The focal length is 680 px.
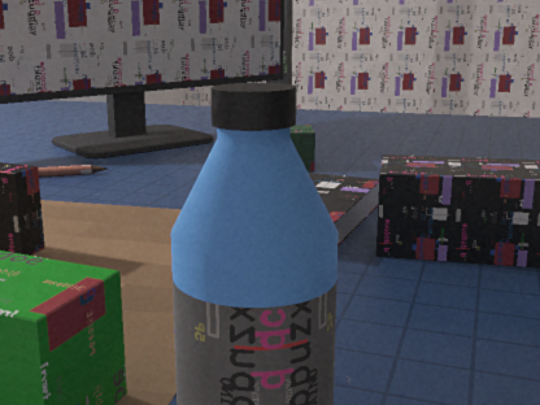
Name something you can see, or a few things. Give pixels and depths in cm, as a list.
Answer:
- bottle (255, 319): 22.9 cm

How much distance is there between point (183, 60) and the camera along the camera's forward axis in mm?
1094

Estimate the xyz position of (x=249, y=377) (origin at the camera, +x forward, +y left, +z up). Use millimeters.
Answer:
(234, 7, -60)

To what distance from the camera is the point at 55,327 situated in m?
0.30

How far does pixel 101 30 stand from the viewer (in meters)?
1.00

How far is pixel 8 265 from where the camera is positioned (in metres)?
0.35

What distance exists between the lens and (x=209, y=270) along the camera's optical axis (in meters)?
0.23

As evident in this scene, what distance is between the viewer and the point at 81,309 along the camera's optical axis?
31.6 centimetres

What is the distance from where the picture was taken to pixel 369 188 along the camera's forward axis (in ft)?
2.25

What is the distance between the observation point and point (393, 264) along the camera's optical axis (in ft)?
1.84

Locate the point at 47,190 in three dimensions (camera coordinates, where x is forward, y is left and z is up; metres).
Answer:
(0.785, 0.262, 0.014)
